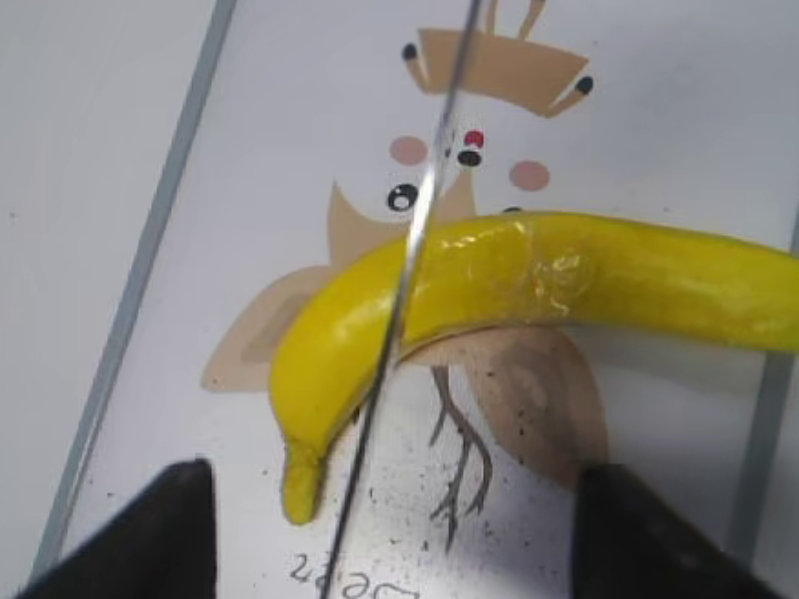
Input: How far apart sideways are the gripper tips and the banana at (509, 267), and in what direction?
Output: right 0.037 metres
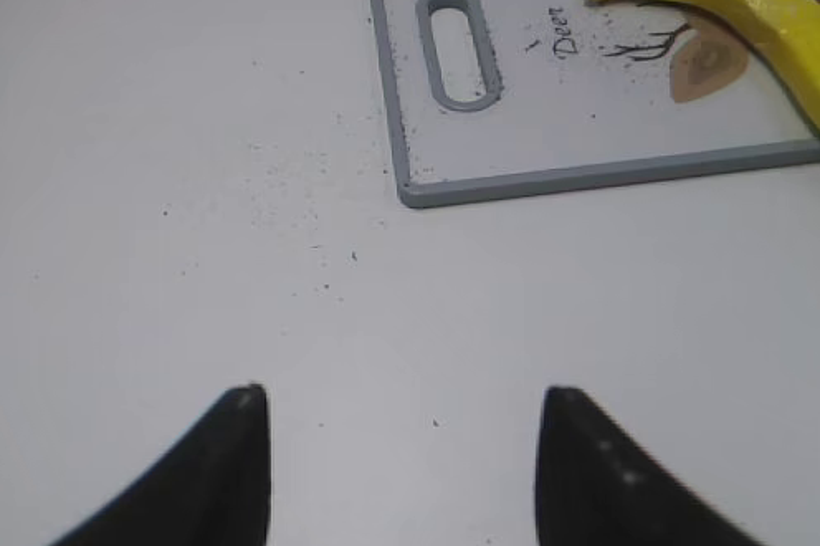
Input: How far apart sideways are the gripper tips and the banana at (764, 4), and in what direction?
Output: right 0.201 metres
